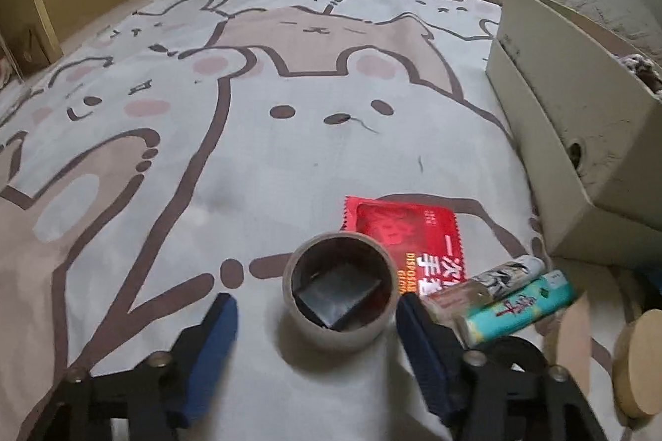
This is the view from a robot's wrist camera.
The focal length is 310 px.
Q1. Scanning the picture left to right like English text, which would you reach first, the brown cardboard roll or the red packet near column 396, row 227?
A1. the brown cardboard roll

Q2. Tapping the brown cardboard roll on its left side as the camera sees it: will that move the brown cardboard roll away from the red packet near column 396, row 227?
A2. no

